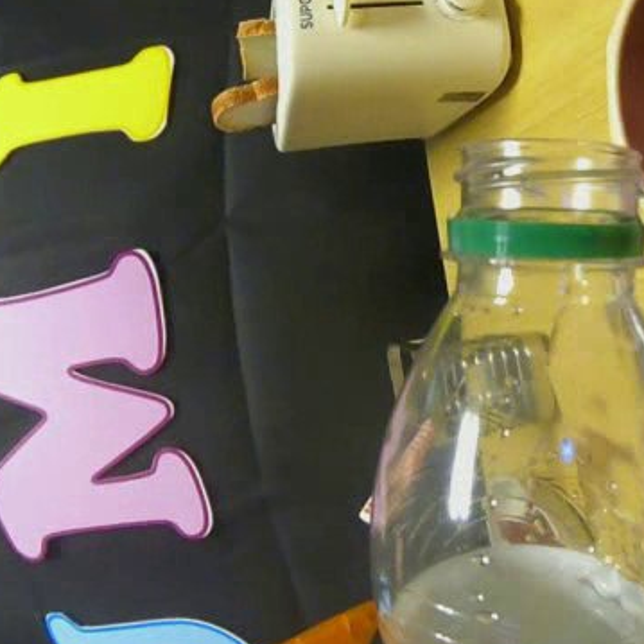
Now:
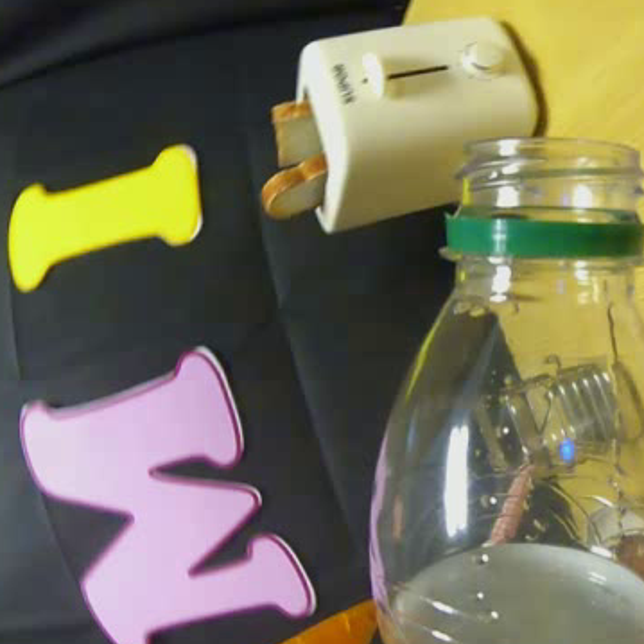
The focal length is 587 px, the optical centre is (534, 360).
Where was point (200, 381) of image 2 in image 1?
[132, 282]
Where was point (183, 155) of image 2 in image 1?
[162, 55]
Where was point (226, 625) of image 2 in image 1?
[122, 536]
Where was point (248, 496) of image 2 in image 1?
[161, 406]
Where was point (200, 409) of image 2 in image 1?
[127, 312]
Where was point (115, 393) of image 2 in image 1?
[49, 287]
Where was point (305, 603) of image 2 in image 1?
[202, 524]
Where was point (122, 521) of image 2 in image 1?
[36, 418]
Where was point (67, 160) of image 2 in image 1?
[50, 51]
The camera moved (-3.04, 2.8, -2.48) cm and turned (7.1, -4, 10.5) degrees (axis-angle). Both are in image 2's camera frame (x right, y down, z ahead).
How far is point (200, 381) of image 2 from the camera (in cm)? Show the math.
In image 1: (132, 282)
Lens distortion: too large to triangulate
Depth ≈ 59.0 cm
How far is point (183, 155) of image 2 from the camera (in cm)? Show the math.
In image 1: (162, 55)
Lens distortion: too large to triangulate
Depth ≈ 64.7 cm
